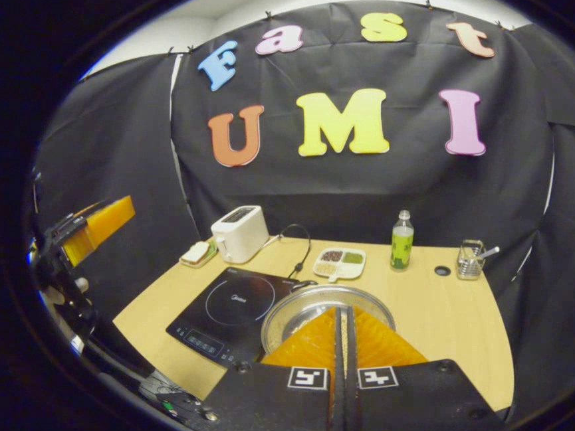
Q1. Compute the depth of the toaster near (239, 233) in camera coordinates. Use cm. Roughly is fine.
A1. 74

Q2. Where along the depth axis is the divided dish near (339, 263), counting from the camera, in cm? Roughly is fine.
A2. 66

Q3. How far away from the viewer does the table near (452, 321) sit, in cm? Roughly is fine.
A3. 33

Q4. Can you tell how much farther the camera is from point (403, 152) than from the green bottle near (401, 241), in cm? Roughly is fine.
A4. 14

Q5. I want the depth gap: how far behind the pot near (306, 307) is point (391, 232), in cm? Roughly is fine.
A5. 34

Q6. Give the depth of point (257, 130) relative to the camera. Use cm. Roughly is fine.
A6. 84

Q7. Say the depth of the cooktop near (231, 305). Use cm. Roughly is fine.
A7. 49

